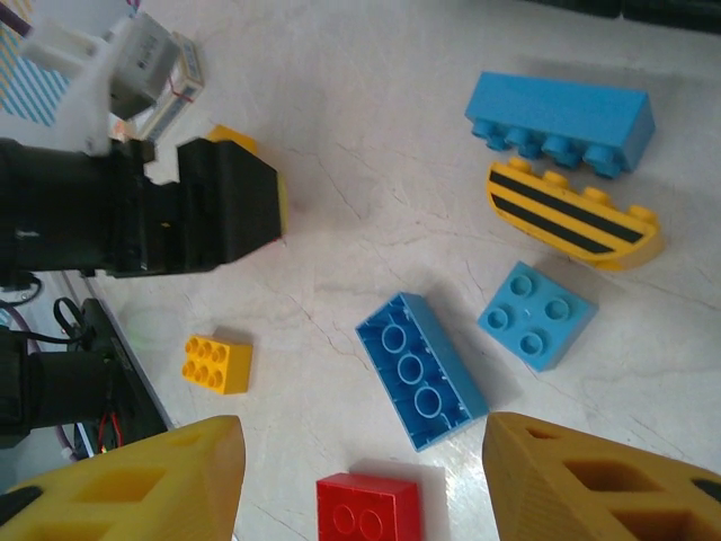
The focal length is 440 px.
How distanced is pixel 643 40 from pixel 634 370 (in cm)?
13.0

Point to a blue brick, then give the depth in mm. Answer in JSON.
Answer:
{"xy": [423, 373], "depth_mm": 193}

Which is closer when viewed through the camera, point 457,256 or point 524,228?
point 524,228

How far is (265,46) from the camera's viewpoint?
330mm

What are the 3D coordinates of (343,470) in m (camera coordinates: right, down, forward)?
(-0.007, 0.108, 0.240)

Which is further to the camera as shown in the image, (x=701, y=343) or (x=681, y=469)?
(x=701, y=343)

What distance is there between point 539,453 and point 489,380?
131 mm

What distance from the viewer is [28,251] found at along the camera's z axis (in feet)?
0.59

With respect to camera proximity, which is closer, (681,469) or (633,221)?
(681,469)

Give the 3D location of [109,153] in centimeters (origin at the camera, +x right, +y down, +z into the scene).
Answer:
(-11.2, -5.4, 20.1)

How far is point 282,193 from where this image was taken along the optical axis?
23.9cm

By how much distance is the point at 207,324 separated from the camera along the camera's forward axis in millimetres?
334

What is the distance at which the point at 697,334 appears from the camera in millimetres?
154

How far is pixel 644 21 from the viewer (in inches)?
5.99

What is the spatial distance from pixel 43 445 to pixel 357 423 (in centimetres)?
45.4

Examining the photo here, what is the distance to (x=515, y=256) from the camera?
197 millimetres

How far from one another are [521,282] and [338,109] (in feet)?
0.54

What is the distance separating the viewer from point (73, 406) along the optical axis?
1.187 feet
